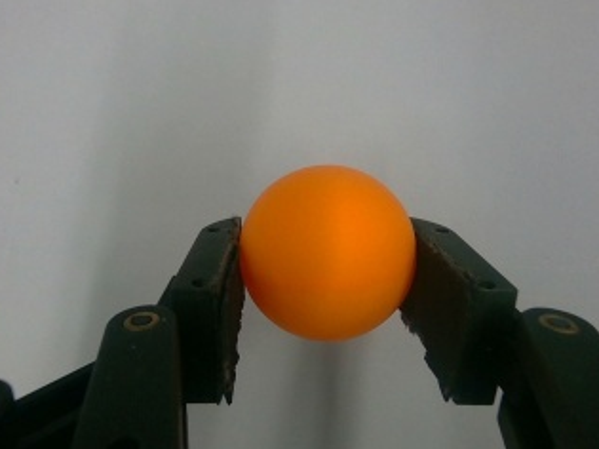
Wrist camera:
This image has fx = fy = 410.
[request] For this image, determine the depth of the spot at pixel (314, 335). I need it in millimeters.
[reply] The spot at pixel (314, 335) lies at roughly 79 millimeters from the camera.
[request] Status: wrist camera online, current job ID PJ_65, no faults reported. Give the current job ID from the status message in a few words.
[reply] The job ID is PJ_65.
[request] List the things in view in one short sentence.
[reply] An orange ball and two dark gripper jaws are in view against a plain pale grey surface.
[request] If you measured straight from the orange ball at (328, 253) to the spot at pixel (2, 402) with a ruler, what would you get in millimeters?
[reply] Straight-line distance, the orange ball at (328, 253) to the spot at pixel (2, 402): 51 millimeters.
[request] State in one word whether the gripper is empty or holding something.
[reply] Holding
[request] Determine whether the spot at pixel (2, 402) or the orange ball at (328, 253) is closer to the camera.
[reply] For the spot at pixel (2, 402) versus the orange ball at (328, 253), closer to the camera is the spot at pixel (2, 402).
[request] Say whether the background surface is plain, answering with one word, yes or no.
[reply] Yes
[request] Does the spot at pixel (6, 333) sit beyond the 100 millimeters mark from the camera? True or false?
[reply] true
